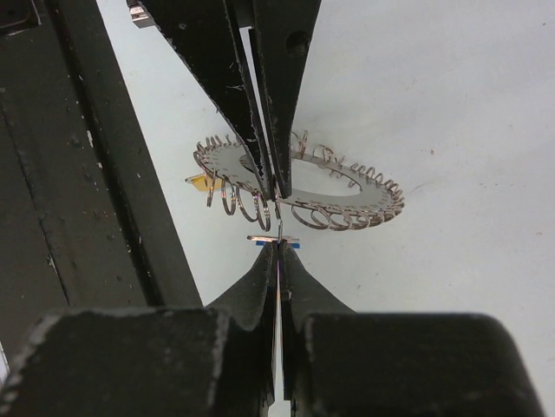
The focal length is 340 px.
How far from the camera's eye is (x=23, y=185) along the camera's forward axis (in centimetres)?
28.1

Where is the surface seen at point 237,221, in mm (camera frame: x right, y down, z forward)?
(-39, 10, 301)

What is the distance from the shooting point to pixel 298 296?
3.39 inches

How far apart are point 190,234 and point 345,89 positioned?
19.5cm

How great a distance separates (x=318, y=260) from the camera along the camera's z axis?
0.306 metres

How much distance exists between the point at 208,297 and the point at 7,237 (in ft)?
0.566

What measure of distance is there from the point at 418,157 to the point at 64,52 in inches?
13.12

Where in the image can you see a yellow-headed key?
(201, 182)

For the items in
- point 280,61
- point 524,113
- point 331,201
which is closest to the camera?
point 280,61

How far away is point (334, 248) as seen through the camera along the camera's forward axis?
12.10 inches

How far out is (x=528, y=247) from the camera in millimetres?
326

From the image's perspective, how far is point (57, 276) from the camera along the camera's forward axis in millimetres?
281

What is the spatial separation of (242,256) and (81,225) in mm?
139

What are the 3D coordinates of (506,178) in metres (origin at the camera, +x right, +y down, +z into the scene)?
(0.220, -0.032, 0.328)

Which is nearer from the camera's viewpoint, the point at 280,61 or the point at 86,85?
the point at 280,61

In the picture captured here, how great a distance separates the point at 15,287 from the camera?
276 millimetres

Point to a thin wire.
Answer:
(277, 220)

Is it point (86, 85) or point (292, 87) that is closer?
point (292, 87)

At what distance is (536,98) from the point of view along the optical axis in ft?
1.102
